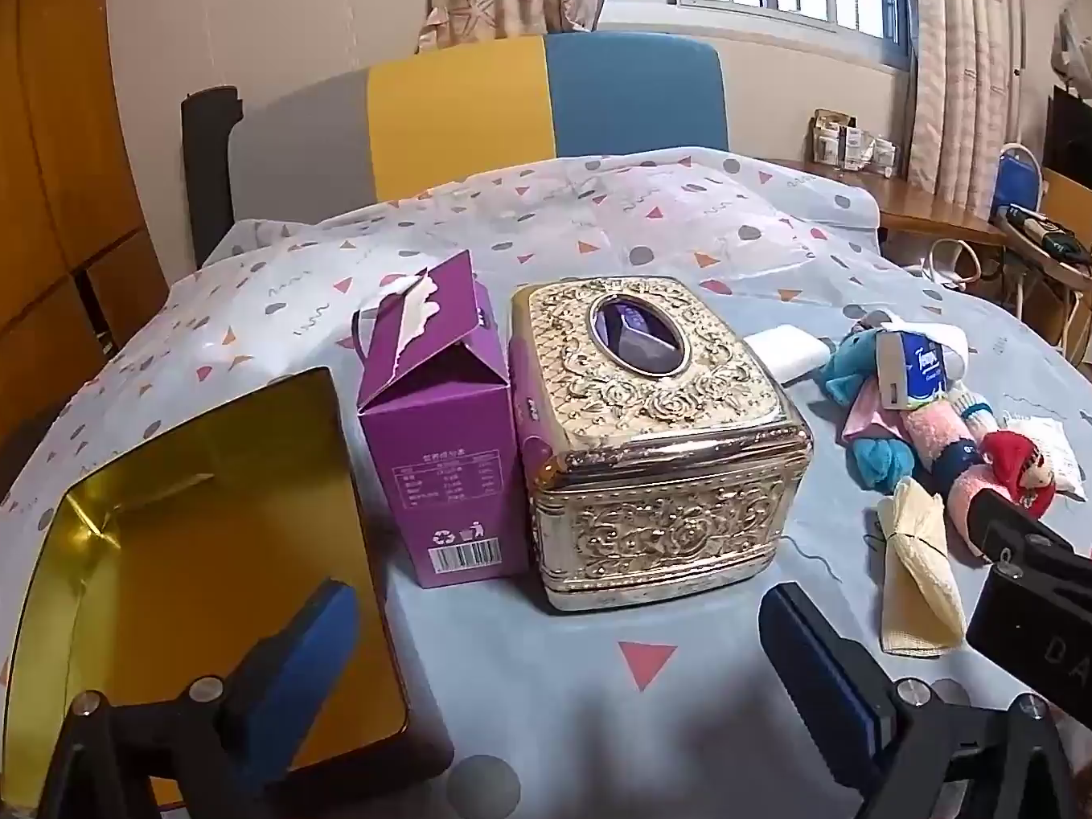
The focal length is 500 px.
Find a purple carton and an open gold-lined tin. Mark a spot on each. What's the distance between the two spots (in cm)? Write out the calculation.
Purple carton: pixel (442, 442), depth ≈ 19.1 cm
Open gold-lined tin: pixel (185, 546), depth ≈ 27.1 cm
Gap in the image plane ≈ 23.0 cm
Depth gap = 27.1 - 19.1 = 8.0 cm
Total distance = √(gap in the image plane² + depth gap²) = √(23.0² + 8.0²) = 24.4 cm
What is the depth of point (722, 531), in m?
0.207
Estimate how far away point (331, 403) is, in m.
0.342
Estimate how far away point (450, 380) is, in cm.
18.4
